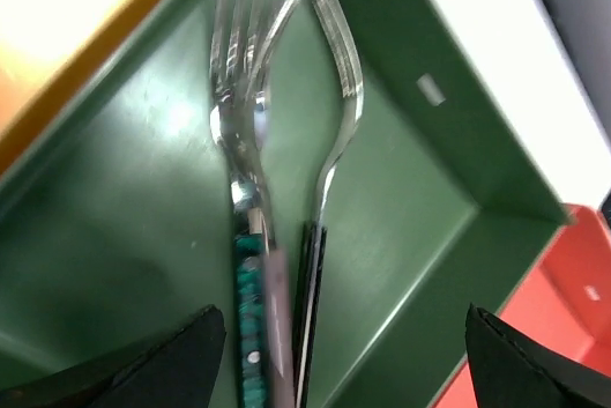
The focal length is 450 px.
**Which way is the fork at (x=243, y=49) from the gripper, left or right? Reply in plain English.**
Easy: left.

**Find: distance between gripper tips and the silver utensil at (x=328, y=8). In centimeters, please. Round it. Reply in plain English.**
It measures 13 centimeters.

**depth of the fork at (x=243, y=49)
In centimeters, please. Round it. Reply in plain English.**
Maybe 18 centimeters.

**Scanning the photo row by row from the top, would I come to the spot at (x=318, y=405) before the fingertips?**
No.

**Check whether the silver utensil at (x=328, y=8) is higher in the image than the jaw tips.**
Yes.

